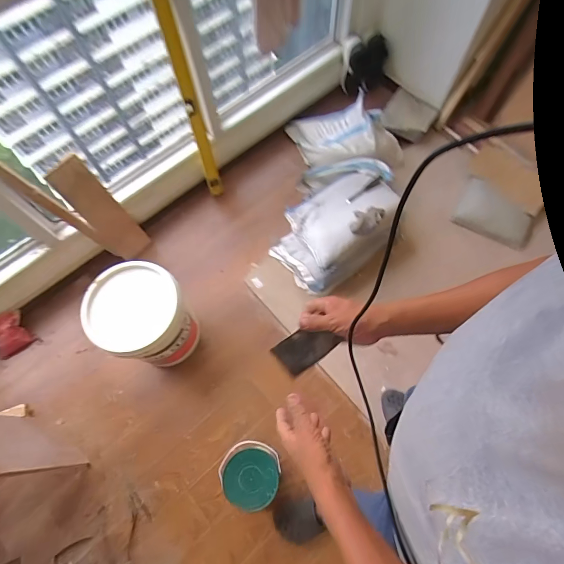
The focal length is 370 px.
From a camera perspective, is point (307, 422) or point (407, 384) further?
point (407, 384)

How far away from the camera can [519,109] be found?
1.725 m

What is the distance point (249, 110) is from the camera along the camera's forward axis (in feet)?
5.336

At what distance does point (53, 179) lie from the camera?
1254 millimetres

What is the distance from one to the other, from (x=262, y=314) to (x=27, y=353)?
3.103 feet

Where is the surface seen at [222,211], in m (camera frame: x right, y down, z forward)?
(-0.272, -0.320, 1.670)

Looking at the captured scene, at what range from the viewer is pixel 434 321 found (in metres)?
0.548

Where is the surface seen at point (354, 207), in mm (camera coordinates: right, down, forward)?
(276, -283, 1399)

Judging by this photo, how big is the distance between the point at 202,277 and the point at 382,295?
0.785 m

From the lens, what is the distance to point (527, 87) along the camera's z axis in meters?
1.676

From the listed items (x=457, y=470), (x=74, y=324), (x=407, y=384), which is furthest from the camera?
(x=74, y=324)

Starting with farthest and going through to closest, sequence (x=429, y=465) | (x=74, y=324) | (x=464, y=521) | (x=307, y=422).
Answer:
(x=74, y=324), (x=307, y=422), (x=429, y=465), (x=464, y=521)

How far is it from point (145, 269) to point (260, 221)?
26.66 inches

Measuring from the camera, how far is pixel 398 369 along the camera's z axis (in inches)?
52.95

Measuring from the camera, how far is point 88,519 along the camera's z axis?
1239 millimetres

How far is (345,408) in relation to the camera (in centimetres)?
138.9

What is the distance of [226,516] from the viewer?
1.228 metres

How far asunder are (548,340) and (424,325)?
1.128ft

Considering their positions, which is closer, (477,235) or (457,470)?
(457,470)

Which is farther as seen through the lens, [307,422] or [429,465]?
[307,422]

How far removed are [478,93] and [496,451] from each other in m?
1.907

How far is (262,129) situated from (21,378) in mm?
1448

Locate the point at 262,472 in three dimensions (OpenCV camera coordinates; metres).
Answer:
(-0.059, 0.576, 1.111)
